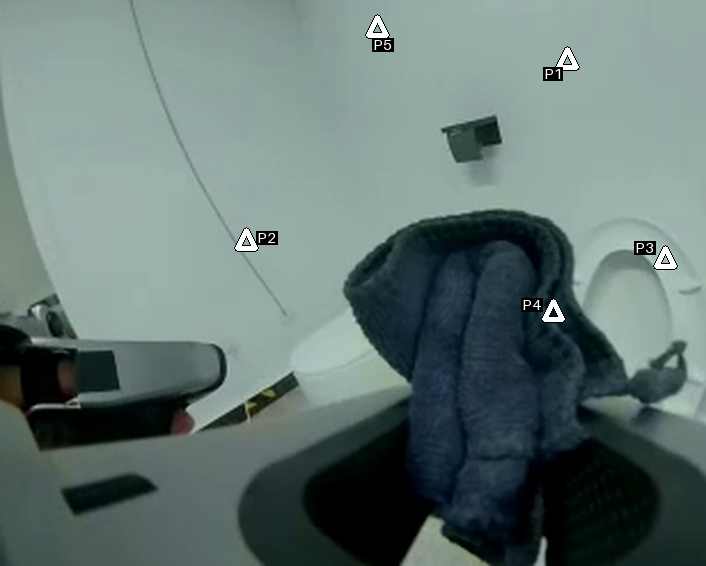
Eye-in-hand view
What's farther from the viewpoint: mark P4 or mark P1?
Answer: Mark P1
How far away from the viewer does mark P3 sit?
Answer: 46.4 centimetres
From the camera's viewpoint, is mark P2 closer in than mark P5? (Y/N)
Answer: N
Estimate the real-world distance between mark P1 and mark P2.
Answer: 164.1 centimetres
